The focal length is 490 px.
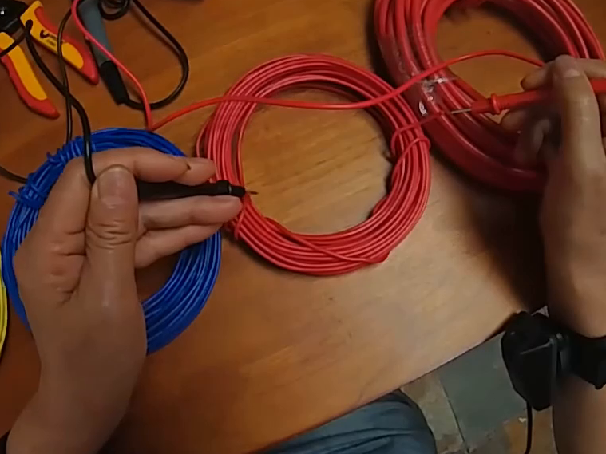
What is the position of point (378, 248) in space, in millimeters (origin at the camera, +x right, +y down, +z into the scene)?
(43, 11, 276)

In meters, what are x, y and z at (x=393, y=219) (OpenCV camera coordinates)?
(0.052, -0.005, 0.279)

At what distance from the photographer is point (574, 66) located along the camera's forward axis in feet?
0.69

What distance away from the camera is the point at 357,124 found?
30.8 cm

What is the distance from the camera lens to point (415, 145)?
28.8 centimetres

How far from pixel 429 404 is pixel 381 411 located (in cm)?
58.9

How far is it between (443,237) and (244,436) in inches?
6.68

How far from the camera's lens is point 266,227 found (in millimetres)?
275

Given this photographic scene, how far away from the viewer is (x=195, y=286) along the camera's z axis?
0.885 ft

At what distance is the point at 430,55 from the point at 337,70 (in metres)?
0.06

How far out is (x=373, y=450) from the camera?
42.3 centimetres

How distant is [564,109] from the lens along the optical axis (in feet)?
0.69

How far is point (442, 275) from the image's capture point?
0.955 ft

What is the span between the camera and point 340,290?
28.3cm

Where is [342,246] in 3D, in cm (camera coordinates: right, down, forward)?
(2.2, 1.1, 27.2)
